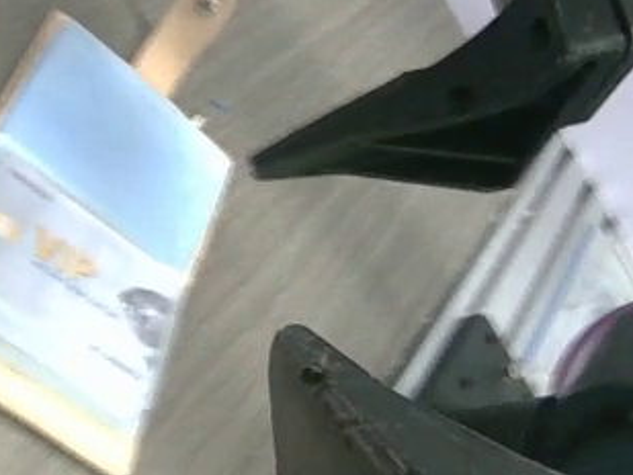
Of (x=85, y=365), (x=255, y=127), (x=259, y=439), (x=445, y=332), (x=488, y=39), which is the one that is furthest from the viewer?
(x=445, y=332)

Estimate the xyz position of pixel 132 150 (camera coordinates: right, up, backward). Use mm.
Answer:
(-73, 34, -343)

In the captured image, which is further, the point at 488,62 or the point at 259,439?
the point at 259,439

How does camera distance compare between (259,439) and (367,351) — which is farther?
(367,351)

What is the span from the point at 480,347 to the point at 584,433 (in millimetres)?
141

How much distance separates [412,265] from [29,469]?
0.26 metres

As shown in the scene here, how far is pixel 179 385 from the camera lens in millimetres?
339

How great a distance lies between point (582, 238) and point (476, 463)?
0.57 meters

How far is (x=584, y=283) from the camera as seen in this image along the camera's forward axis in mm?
620

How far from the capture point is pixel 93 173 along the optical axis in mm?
325

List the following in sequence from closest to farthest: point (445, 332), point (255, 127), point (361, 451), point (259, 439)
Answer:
point (361, 451) → point (259, 439) → point (255, 127) → point (445, 332)

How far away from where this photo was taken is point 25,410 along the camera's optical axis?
0.903ft

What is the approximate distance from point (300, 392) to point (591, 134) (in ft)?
1.88

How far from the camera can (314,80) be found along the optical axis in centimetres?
46.4

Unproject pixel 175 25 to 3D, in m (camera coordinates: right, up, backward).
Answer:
(-0.063, 0.093, -0.385)

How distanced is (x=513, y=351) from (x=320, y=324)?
0.505ft

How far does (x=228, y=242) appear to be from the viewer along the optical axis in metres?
0.38

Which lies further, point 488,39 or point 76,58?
point 76,58

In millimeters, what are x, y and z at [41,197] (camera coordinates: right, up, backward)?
(-96, 14, -300)

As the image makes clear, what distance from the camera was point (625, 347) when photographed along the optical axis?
37.4 centimetres

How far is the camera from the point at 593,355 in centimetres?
38.2

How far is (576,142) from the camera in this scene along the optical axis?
668 mm

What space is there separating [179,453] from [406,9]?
334mm
